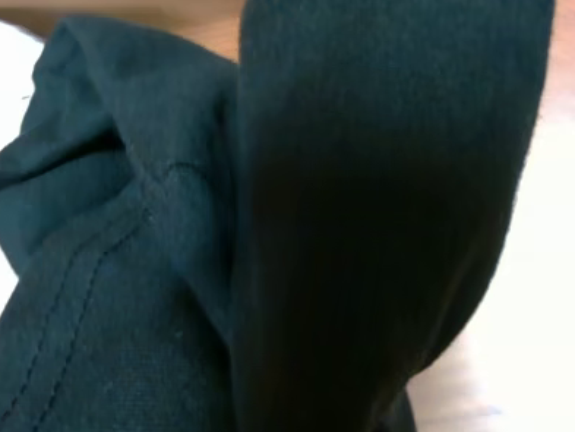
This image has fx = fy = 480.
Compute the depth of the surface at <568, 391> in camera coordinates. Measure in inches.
roughly 11.6 inches
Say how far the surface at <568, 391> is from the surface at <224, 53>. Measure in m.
roughly 0.354 metres
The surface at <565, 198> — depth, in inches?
roughly 12.1 inches
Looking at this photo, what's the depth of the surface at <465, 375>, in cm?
roughly 31.5 centimetres
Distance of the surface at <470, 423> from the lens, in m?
roughly 0.310 metres
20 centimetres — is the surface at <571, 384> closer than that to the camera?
no
